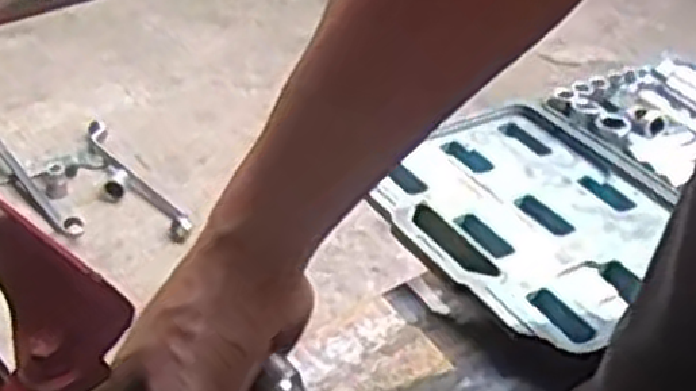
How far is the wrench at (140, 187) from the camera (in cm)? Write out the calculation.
Edges: (85, 136), (183, 242)
Real size across the line of sight ~ 18.8 cm
Size in pixels = sqrt((183 - 85)**2 + (242 - 136)**2) = 144 px
Focal length ~ 1020 px
Distance from the camera = focal length * real size / size in pixels = 1020 * 18.8 / 144 = 133.2 cm
